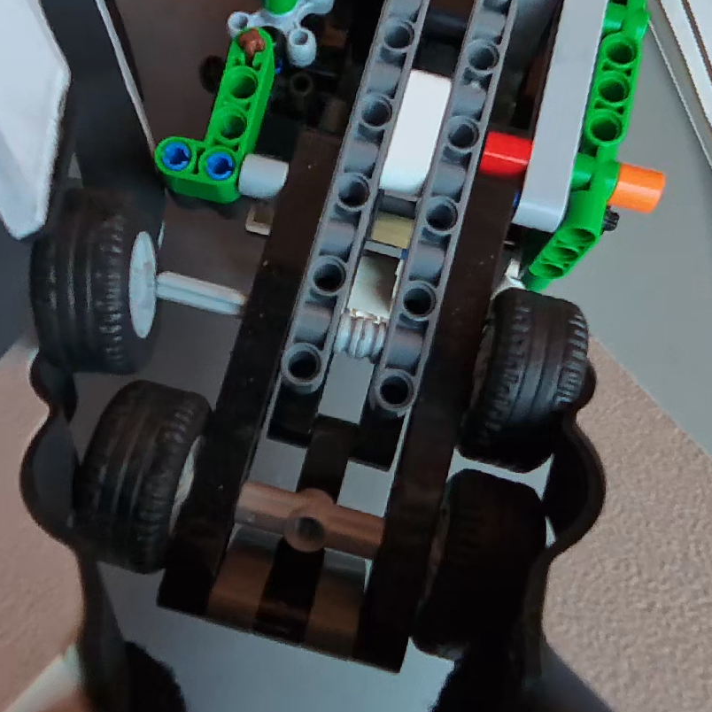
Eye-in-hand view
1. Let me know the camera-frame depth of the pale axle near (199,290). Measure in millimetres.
~131 millimetres.
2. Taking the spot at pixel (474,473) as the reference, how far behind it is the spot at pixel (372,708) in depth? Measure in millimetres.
~67 millimetres.
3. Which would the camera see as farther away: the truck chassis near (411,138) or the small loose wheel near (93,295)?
The truck chassis.
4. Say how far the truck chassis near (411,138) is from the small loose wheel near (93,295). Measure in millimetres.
~62 millimetres.
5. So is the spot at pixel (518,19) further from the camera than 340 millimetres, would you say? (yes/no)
No.
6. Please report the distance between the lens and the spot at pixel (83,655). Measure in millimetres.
~68 millimetres.
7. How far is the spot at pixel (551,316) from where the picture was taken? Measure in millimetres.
~113 millimetres.
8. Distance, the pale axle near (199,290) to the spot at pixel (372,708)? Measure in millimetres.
~121 millimetres.
